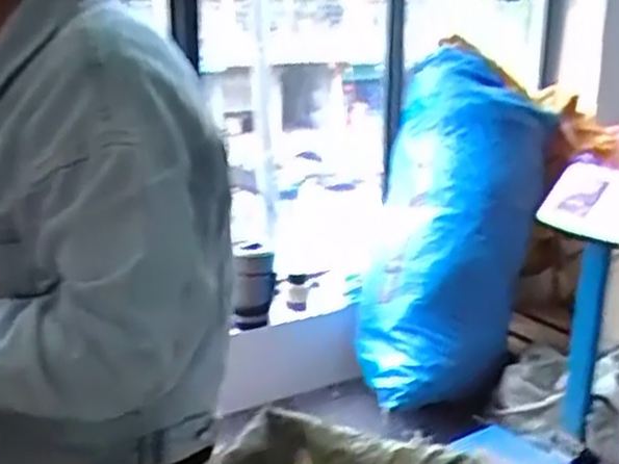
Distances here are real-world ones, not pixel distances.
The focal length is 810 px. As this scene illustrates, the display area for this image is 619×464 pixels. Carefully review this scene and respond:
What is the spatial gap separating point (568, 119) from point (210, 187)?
191.7cm

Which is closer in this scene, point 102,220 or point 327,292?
point 102,220

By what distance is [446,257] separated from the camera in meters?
2.040

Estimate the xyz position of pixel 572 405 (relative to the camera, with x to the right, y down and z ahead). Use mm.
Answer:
(600, 395, 1847)

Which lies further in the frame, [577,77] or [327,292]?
[577,77]

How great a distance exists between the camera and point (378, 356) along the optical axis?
2013mm

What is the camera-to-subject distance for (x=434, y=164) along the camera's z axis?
83.88 inches

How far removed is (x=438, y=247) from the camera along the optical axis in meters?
2.060

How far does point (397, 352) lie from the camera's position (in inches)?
79.16

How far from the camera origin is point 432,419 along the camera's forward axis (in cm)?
196.9

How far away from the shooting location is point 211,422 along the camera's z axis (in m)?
0.829

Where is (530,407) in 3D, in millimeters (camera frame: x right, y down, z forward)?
(525, 418, 1929)

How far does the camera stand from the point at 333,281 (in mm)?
2349

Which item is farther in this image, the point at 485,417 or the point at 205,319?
the point at 485,417

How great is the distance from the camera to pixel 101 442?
0.737 m

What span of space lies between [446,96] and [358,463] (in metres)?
1.715

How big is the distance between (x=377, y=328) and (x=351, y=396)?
1.133 ft

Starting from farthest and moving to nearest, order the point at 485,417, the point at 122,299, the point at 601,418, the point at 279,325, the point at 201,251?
the point at 279,325, the point at 485,417, the point at 601,418, the point at 201,251, the point at 122,299

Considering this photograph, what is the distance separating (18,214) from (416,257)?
154.3 cm

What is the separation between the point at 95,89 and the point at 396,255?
1.622 m

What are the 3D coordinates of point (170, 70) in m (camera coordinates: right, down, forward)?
(-0.119, -0.138, 0.685)

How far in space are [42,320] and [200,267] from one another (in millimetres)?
137

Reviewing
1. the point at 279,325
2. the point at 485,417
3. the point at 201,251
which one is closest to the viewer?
the point at 201,251
